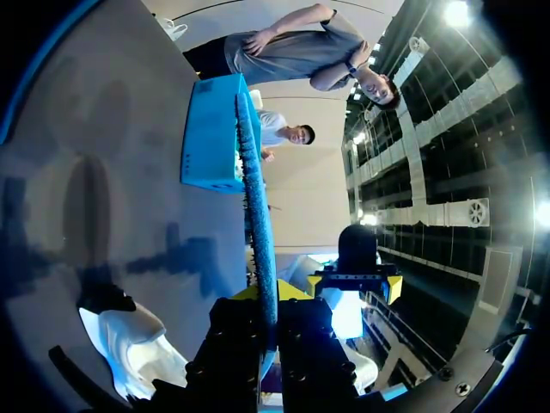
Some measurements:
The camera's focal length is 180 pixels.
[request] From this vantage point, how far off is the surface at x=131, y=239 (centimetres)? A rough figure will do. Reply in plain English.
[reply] The distance from the camera to the surface at x=131, y=239 is 23 centimetres.
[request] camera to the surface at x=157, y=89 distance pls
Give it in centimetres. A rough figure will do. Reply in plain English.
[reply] From the viewpoint of this photo, the surface at x=157, y=89 is 25 centimetres away.
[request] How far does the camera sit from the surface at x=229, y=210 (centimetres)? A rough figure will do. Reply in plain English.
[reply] Looking through the camera, the surface at x=229, y=210 is about 79 centimetres away.
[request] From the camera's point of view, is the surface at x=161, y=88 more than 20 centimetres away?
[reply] yes
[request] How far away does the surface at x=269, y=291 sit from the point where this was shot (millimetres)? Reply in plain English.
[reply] The depth of the surface at x=269, y=291 is 73 millimetres.
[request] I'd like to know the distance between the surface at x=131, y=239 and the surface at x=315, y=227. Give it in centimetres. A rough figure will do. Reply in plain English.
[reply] distance from the surface at x=131, y=239 to the surface at x=315, y=227 is roughly 232 centimetres
